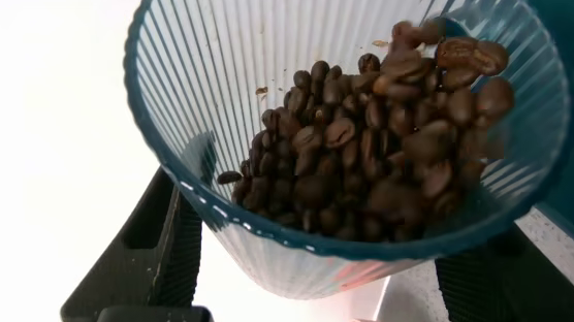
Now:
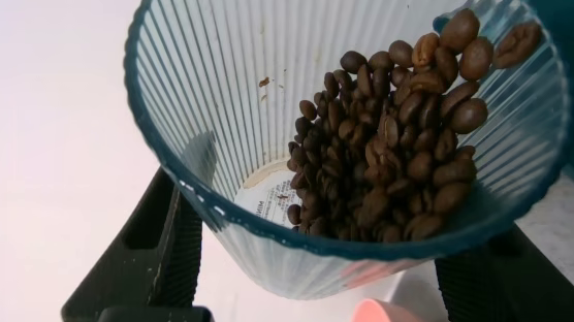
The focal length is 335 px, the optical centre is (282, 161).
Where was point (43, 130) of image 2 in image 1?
out of view
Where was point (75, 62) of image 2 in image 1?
[15, 107]
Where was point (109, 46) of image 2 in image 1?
[51, 87]
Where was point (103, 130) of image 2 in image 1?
[55, 175]
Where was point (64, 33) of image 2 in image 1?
out of view
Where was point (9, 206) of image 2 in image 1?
out of view
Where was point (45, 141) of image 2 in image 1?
out of view
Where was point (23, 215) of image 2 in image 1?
out of view
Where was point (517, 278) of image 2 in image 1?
on the gripper
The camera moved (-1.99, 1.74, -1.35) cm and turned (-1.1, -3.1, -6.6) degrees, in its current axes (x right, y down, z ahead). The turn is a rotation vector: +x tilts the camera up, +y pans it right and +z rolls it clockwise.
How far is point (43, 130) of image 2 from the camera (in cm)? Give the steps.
Match in image 1: out of view, so can't triangulate
Estimated depth ≈ 39.2 cm
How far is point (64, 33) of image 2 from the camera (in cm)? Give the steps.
Match in image 1: out of view, so can't triangulate
Estimated depth ≈ 36.8 cm
